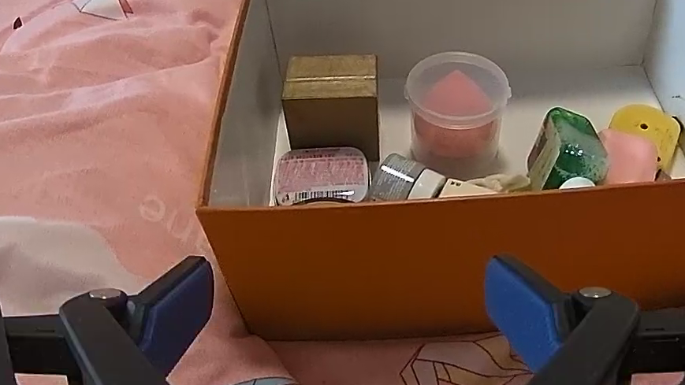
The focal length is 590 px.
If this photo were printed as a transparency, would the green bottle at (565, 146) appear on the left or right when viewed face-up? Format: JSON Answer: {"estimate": "right"}
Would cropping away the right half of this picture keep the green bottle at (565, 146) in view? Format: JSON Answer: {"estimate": "no"}
